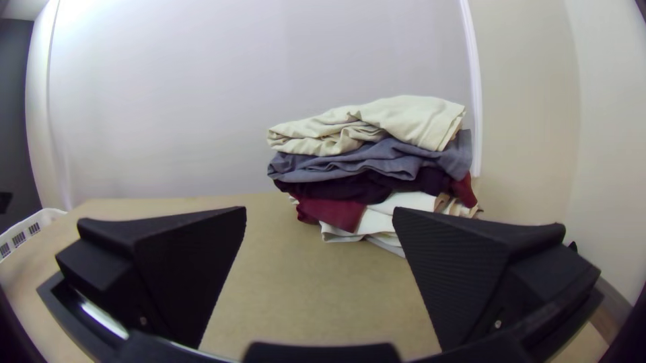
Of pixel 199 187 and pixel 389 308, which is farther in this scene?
pixel 199 187

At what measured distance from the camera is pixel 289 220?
1.360 feet

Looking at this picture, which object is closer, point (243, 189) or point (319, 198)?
point (319, 198)

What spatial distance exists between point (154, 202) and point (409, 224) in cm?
71.0

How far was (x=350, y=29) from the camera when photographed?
1.841ft

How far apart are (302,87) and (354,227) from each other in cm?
41.0

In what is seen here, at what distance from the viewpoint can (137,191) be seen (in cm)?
62.7

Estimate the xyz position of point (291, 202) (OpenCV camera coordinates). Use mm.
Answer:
(-71, 105, 492)

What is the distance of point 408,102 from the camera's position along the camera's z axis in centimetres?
29.8

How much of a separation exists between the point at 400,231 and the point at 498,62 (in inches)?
27.63

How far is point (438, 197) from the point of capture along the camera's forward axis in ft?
0.811

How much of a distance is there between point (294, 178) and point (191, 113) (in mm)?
441

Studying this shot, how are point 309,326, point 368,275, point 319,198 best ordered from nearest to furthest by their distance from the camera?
point 309,326 < point 368,275 < point 319,198

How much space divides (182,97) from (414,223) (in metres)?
0.689

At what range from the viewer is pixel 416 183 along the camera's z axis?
26.1 centimetres

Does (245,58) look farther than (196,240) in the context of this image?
Yes

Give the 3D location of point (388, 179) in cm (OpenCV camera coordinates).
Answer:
(8.1, 3.2, 28.1)

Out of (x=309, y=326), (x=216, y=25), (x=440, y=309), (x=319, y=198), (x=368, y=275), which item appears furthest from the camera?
(x=216, y=25)

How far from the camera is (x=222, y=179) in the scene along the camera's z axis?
0.637 m

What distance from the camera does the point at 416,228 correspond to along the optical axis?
0.272 feet

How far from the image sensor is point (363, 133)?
0.302 metres

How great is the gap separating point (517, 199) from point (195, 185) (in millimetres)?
964

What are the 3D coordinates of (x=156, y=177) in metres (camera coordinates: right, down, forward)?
(-0.557, 0.079, 0.621)
